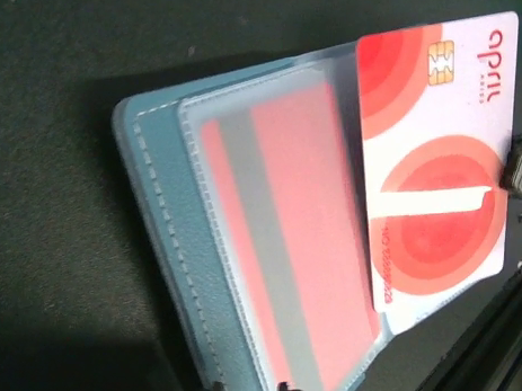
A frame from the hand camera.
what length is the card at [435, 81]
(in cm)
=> Roughly 9.0 centimeters.
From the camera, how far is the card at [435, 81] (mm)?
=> Roughly 127 millimeters.
